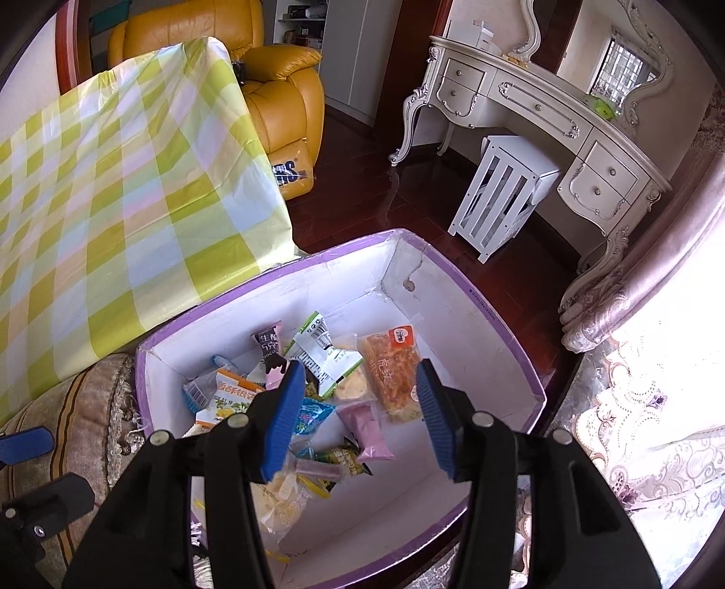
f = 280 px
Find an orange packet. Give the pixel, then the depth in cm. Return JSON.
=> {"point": [394, 372], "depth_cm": 28.3}
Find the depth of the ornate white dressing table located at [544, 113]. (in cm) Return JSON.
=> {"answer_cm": 72.2}
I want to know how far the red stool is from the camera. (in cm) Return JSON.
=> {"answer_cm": null}
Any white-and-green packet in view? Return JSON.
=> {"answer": true}
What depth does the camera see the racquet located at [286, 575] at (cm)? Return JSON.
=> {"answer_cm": null}
